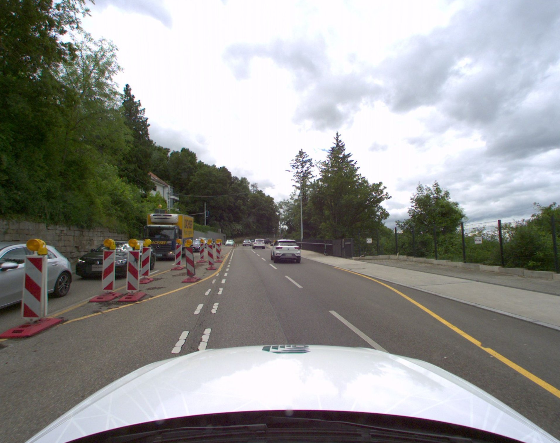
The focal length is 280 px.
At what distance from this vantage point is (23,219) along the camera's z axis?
11.8 m

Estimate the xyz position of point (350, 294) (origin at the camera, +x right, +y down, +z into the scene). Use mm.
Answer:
(2000, 2034, 7928)

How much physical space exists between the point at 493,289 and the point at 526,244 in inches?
184

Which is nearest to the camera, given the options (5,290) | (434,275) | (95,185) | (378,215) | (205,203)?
(5,290)

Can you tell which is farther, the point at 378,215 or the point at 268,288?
the point at 378,215

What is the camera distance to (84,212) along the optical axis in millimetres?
16093

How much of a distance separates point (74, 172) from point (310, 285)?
1520cm

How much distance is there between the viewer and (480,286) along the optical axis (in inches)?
338

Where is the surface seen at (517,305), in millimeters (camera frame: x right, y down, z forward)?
(5386, 1885, 6322)

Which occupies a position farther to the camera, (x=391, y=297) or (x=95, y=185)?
(x=95, y=185)

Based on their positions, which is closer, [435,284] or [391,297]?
[391,297]

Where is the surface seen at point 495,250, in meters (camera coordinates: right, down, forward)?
(9.92, 1.35, 12.95)

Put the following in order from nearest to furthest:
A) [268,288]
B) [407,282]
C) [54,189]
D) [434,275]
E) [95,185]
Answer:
1. [268,288]
2. [407,282]
3. [434,275]
4. [54,189]
5. [95,185]

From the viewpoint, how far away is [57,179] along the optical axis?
14556mm

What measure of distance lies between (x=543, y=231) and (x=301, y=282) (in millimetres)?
11072

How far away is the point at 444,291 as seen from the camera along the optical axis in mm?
8069

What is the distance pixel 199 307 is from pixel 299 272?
299 inches

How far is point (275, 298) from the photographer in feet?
23.5

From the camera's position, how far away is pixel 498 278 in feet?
33.1

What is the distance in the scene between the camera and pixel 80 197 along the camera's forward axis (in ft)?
53.5

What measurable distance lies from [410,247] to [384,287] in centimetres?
1356

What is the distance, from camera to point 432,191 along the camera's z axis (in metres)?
21.3

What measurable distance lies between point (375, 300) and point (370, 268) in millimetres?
7443
